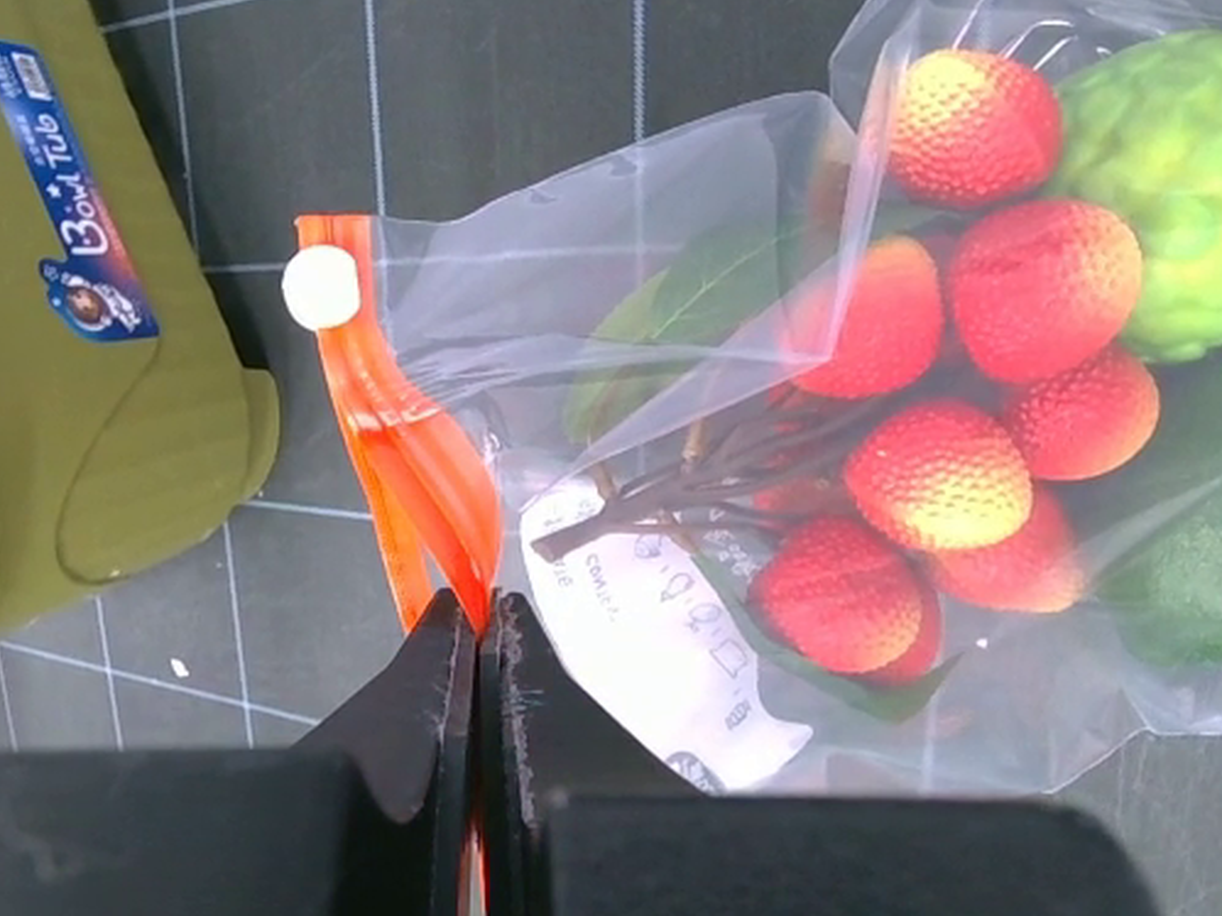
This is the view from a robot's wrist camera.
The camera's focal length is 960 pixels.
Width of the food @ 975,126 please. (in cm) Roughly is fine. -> 4 cm
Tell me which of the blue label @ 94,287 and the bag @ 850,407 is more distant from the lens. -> the blue label
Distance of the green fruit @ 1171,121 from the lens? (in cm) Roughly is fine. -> 24 cm
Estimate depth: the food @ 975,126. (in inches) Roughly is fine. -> 10 in
